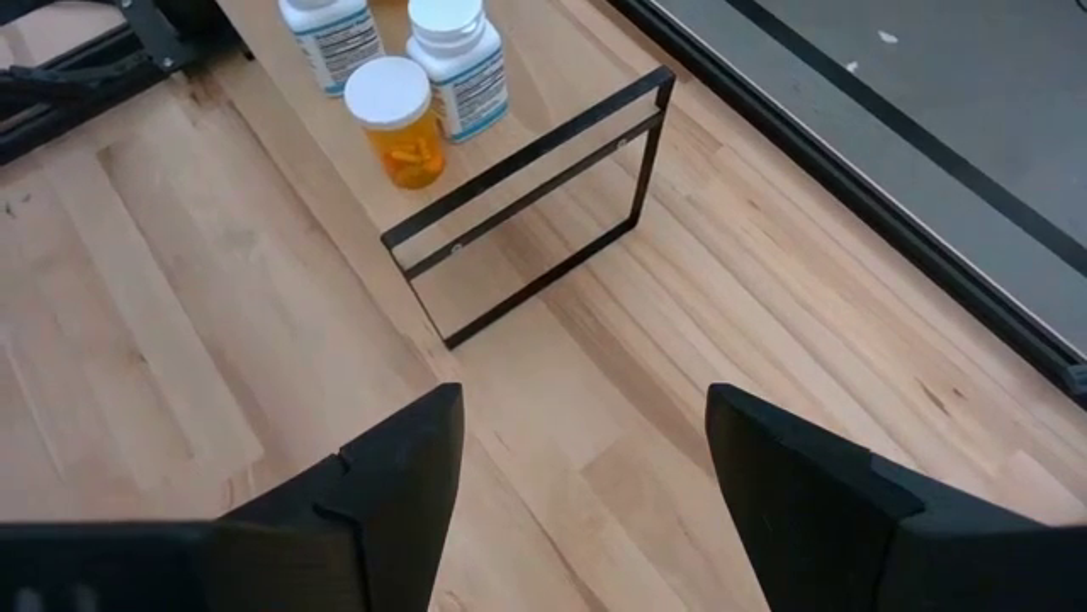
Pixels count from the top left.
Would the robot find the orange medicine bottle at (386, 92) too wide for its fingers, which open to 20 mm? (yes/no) Yes.
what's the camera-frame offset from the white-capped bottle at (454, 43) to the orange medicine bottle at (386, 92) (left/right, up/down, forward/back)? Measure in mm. 36 mm to the left; 25 mm down; 2 mm forward.
